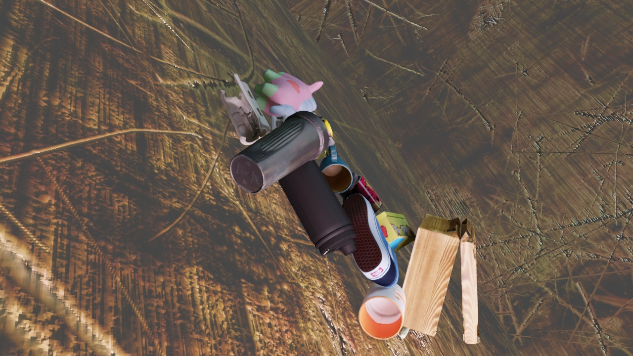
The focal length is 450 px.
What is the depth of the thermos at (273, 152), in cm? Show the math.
Opposite edges: (233, 180), (326, 125)
Physical size parallel to the image plane ≈ 19.3 cm
Size in pixels = √((326 − 233)² + (180 − 125)²) = 108 px
Distance = focal length × physical size / size in pixels = 450 × 19.3 / 108 = 80.4 cm
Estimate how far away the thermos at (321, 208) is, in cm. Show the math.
Opposite edges: (296, 168), (345, 255)
Physical size parallel to the image plane ≈ 19.6 cm
Size in pixels = √((345 − 296)² + (255 − 168)²) = 100 px
Distance = focal length × physical size / size in pixels = 450 × 19.6 / 100 = 88.2 cm
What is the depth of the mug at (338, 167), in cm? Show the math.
Opposite edges: (328, 147), (352, 187)
Physical size parallel to the image plane ≈ 12.2 cm
Size in pixels = √((352 − 328)² + (187 − 147)²) = 47 px
Distance = focal length × physical size / size in pixels = 450 × 12.2 / 47 = 116.8 cm
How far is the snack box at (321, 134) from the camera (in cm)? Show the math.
Opposite edges: (300, 111), (317, 158)
Physical size parallel to the image plane ≈ 14.3 cm
Size in pixels = √((317 − 300)² + (158 − 111)²) = 50 px
Distance = focal length × physical size / size in pixels = 450 × 14.3 / 50 = 128.7 cm
